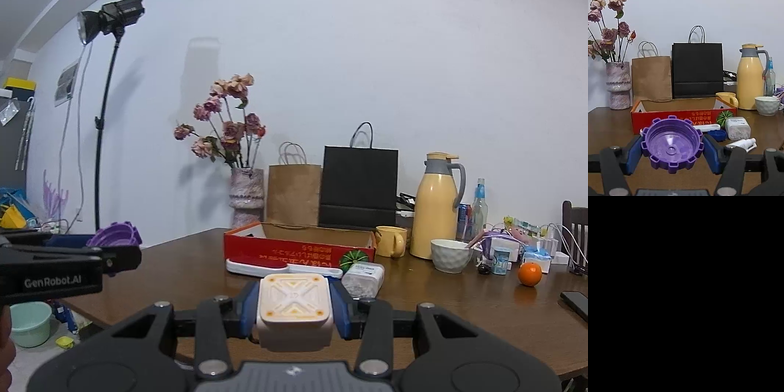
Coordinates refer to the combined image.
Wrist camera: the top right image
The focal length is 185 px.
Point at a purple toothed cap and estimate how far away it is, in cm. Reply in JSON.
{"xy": [672, 146], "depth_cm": 15.1}
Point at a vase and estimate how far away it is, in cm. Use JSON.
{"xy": [618, 88], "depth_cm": 87.6}
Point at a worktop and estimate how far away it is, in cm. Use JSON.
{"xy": [595, 126], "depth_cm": 62.4}
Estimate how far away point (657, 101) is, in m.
0.762
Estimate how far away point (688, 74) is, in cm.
90.4
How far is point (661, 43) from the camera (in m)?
0.982
